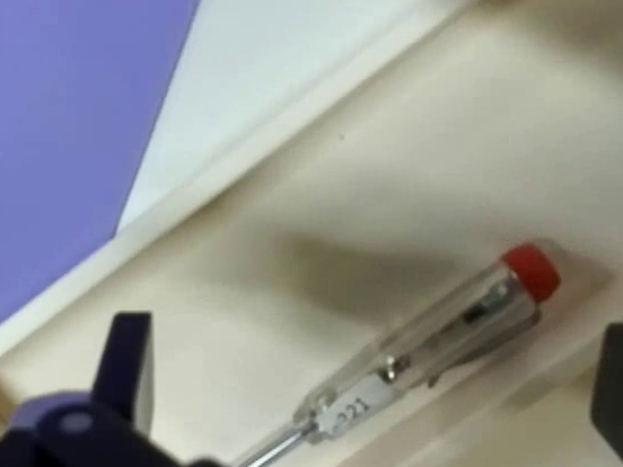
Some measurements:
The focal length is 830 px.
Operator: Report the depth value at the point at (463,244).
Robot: 22.3 cm
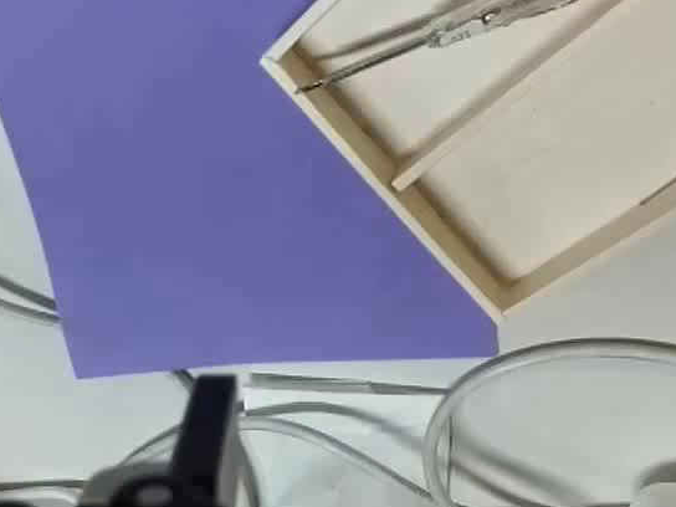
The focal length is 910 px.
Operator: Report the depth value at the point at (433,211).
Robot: 47.6 cm
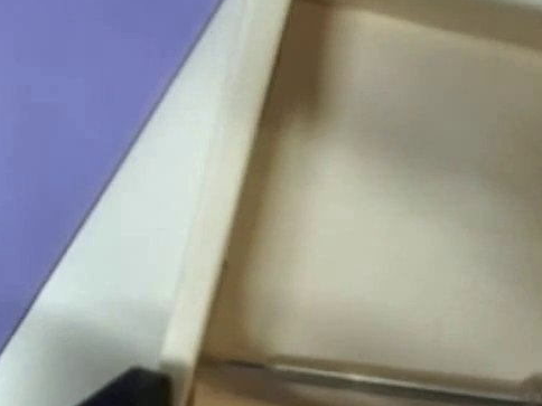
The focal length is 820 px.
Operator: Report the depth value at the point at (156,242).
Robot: 16.6 cm
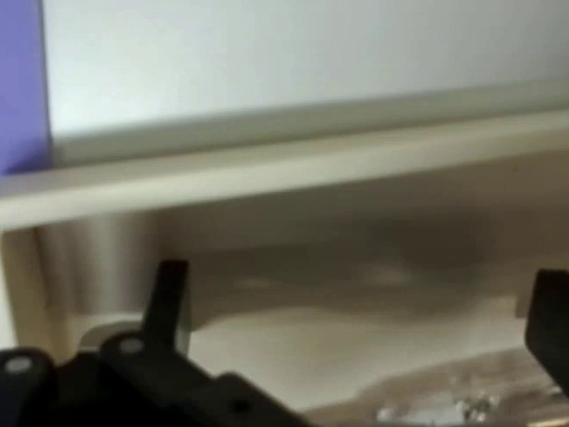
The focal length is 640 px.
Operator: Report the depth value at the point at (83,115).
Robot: 14.6 cm
